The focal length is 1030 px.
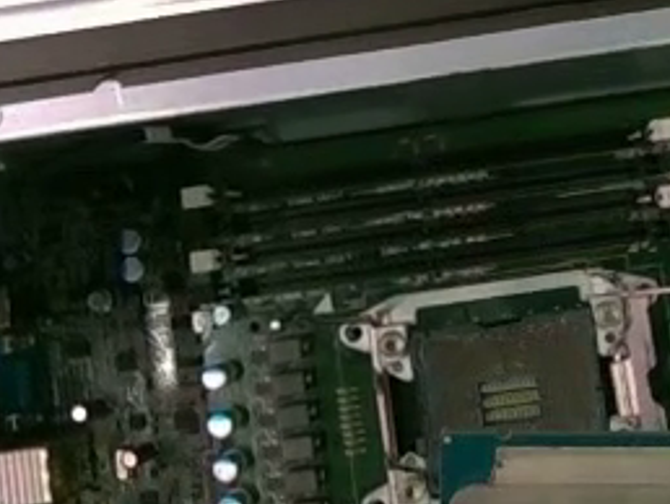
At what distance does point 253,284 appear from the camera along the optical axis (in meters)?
0.344

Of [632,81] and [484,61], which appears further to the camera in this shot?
[632,81]

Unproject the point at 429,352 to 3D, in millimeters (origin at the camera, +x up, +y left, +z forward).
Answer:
(-32, -31, 333)

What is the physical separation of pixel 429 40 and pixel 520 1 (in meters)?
0.018

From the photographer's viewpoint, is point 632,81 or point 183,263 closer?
point 632,81

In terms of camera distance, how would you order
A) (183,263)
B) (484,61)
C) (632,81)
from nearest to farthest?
(484,61) < (632,81) < (183,263)

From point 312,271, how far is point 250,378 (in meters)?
0.039

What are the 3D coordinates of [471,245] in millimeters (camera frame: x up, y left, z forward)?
(2, -44, 331)

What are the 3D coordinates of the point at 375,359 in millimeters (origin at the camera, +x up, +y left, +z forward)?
(-34, -14, 335)

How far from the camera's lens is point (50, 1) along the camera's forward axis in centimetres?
38.2

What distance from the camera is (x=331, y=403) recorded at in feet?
1.119

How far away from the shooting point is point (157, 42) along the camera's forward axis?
0.633 feet

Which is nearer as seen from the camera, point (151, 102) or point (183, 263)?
point (151, 102)

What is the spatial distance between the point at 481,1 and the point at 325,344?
0.586 feet

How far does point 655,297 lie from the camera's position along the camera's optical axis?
31.9 cm

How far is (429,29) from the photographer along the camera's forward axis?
184 mm

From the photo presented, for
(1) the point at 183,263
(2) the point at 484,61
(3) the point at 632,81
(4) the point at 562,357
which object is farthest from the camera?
(1) the point at 183,263

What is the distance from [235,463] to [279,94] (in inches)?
7.05

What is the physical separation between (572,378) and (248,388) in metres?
0.104

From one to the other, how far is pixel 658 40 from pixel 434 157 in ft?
0.517

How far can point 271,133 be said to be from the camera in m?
0.339

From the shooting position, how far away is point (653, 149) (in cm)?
31.4

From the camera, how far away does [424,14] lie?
183 mm
